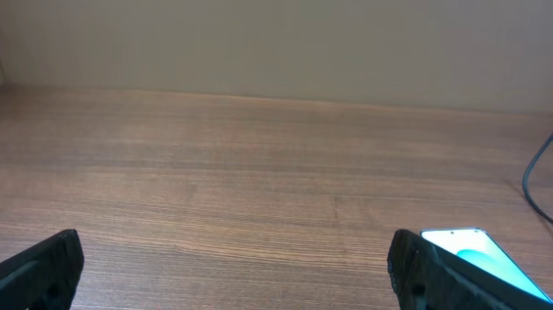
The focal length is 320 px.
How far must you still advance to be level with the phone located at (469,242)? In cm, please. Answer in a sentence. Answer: In the pointing direction, the distance still to close between the jaws and the phone located at (469,242) is 16.3 centimetres.
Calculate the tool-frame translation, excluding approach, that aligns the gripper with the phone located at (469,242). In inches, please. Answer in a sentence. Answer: In the end effector's frame, pointing the fingers straight at the phone located at (469,242) calls for a shift of 9.0 inches to the right and 6.4 inches down.
